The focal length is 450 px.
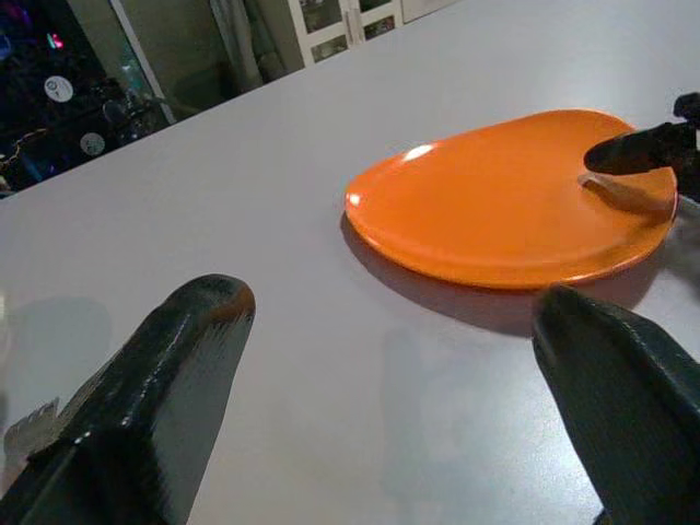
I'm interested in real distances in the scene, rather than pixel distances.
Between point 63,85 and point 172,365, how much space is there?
3.394 feet

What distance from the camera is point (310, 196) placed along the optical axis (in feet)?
1.35

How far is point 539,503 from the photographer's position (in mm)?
170

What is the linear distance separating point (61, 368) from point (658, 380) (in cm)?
33.8

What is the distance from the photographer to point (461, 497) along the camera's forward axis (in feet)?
0.58

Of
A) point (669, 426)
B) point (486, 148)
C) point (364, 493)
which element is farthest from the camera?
point (486, 148)

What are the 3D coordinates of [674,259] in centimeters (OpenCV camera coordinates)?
(18.3, -0.1, 25.3)

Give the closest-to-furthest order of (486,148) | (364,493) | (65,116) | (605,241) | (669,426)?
(669,426) → (364,493) → (605,241) → (486,148) → (65,116)

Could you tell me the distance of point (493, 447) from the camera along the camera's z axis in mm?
191

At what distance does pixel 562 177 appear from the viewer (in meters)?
0.34

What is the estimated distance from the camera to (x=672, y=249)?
0.853ft

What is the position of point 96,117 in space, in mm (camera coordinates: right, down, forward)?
(-526, -295, 905)

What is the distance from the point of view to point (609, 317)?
7.8cm

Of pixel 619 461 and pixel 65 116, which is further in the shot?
pixel 65 116

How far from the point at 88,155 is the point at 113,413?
1038 mm

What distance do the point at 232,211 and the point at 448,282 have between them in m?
0.23

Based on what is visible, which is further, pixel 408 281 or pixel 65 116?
pixel 65 116

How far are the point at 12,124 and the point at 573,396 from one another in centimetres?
108.6

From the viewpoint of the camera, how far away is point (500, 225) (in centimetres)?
30.9

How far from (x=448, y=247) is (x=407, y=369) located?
0.328 ft

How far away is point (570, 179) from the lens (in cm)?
33.6

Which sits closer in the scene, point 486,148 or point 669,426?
point 669,426

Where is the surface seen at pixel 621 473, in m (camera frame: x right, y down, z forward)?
(0.042, 0.033, 0.070)
